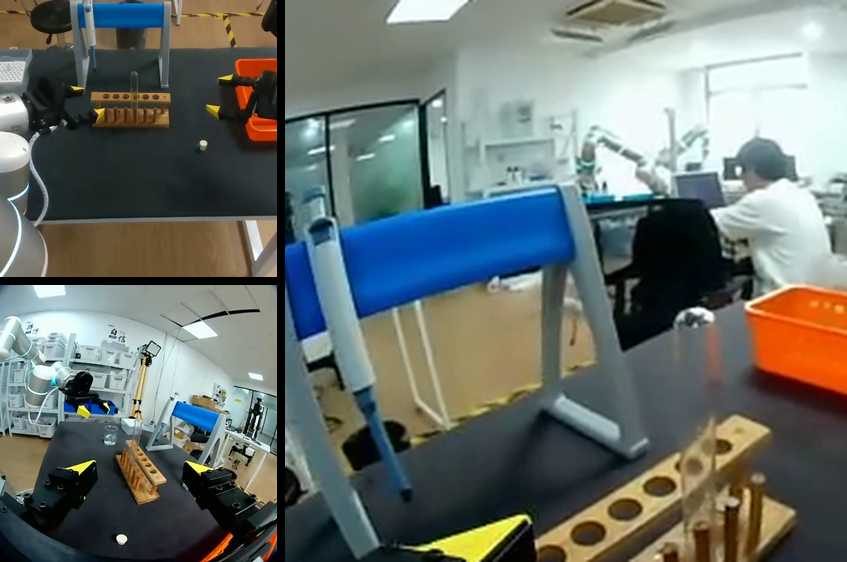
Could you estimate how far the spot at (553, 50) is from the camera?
I'd say 16.6 feet.
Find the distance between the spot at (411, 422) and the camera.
7.4 feet or so.
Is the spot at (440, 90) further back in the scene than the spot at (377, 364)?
Yes
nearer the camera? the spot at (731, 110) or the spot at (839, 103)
I'd say the spot at (839, 103).
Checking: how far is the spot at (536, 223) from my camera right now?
About 1.4 feet from the camera.
